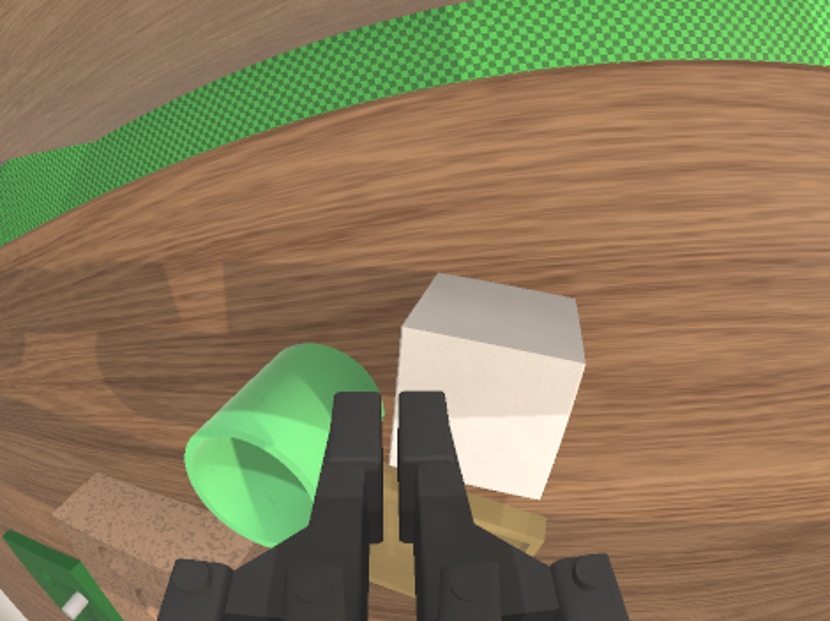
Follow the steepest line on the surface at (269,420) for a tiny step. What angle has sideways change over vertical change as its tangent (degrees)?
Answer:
0°
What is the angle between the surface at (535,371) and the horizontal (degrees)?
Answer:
0°
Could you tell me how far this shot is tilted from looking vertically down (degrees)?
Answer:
26°
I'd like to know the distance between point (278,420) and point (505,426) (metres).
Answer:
0.059 m
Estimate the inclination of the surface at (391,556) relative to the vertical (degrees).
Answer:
90°
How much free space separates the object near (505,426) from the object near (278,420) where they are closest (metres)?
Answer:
0.016 m
